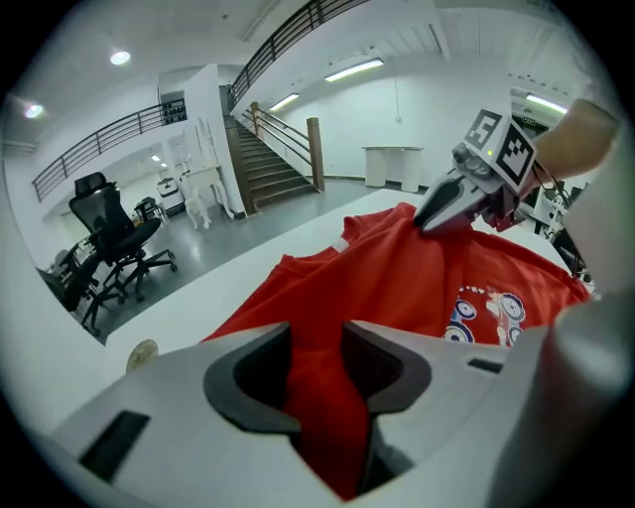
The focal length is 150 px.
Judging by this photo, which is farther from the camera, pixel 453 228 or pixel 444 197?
pixel 444 197

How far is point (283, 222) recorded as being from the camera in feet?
5.39

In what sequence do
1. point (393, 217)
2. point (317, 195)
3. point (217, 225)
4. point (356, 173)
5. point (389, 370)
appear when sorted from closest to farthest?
point (389, 370) → point (393, 217) → point (217, 225) → point (317, 195) → point (356, 173)

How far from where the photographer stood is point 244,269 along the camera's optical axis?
20.2cm

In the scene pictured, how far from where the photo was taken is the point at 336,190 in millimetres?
2627

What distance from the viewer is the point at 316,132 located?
2.12 m

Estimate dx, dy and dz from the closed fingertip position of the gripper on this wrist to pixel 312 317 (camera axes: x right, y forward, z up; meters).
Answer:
(-0.011, 0.016, -0.005)

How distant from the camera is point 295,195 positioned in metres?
2.55

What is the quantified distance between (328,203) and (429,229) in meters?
1.97

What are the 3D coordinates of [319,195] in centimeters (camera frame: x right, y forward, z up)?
(7.2, 243.1, 92.9)

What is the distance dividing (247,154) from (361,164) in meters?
2.53

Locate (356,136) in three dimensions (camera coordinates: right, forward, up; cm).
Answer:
(91.3, 279.9, 256.1)

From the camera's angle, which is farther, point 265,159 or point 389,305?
point 265,159

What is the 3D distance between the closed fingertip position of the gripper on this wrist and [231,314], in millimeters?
103

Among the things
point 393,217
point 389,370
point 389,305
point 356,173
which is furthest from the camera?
point 356,173

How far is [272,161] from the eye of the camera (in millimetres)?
2822

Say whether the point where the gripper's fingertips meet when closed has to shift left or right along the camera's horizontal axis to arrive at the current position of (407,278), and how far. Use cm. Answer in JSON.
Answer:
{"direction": "right", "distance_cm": 9.1}

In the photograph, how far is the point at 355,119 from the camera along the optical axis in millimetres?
2587

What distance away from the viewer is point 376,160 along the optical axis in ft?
7.89

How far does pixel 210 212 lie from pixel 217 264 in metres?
2.05

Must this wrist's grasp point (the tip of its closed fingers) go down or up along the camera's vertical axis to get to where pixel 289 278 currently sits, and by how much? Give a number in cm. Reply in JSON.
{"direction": "up", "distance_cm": 2.5}

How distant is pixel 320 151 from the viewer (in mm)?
2335

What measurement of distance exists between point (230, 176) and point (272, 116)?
236.5 centimetres

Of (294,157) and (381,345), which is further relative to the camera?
(294,157)

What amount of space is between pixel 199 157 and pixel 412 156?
407.7cm

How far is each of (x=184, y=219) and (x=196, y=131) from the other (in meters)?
1.90

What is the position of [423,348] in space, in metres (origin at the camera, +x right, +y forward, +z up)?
(0.057, 0.061, -0.052)
